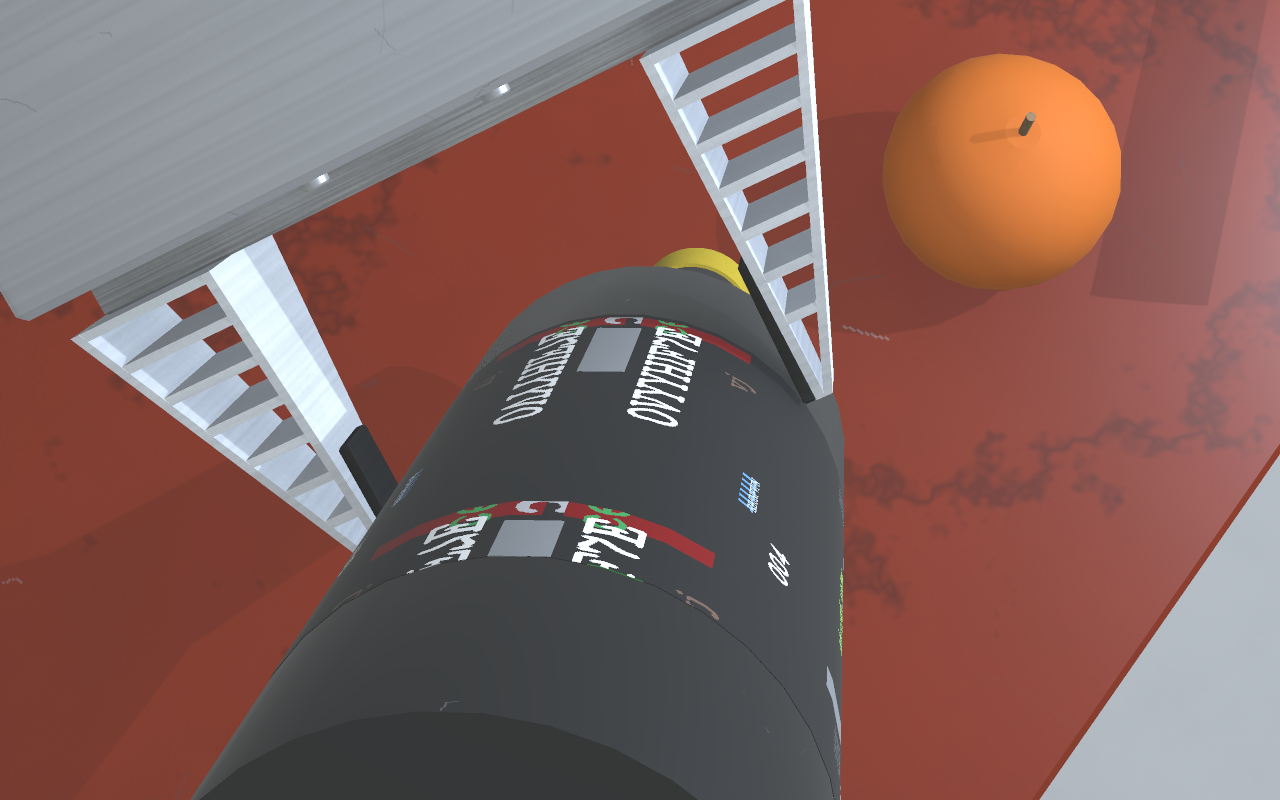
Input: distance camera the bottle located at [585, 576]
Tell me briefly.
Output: It's roughly 21.9 centimeters from the lens.
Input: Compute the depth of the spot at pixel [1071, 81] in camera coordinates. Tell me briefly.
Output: 50.7 centimeters or so.
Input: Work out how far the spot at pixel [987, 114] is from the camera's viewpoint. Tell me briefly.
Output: Somewhere near 49.6 centimeters.
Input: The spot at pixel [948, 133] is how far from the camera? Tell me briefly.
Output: Approximately 49.9 centimeters.
